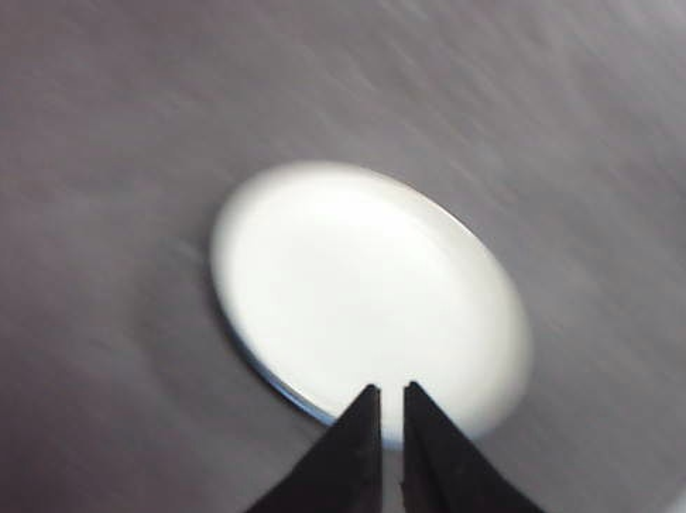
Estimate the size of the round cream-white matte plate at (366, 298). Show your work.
True size ≈ 24.9 cm
Edges: (227, 200), (508, 411)
Size in pixels = √((508 − 227)² + (411 − 200)²) = 351 px
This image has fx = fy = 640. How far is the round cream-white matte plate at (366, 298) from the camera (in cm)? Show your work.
Depth = focal length × true size ÷ size in pixels = 640 × 24.9 ÷ 351 = 45.4 cm
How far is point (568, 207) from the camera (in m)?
0.592
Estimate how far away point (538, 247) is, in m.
0.545
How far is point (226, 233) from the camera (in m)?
0.450
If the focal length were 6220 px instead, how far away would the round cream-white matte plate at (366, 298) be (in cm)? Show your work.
Depth = focal length × true size ÷ size in pixels = 6220 × 24.9 ÷ 351 = 441.2 cm
